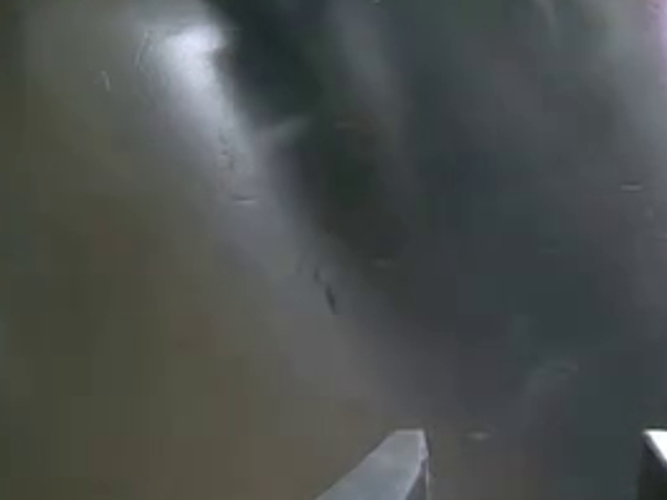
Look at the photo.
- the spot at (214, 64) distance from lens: 36.9 centimeters.
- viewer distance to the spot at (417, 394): 20.6 centimeters.
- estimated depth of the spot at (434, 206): 25.6 centimeters.
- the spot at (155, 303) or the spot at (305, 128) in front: The spot at (155, 303).
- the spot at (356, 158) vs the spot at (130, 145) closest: The spot at (356, 158).
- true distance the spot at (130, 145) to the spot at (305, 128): 7.3 centimeters.
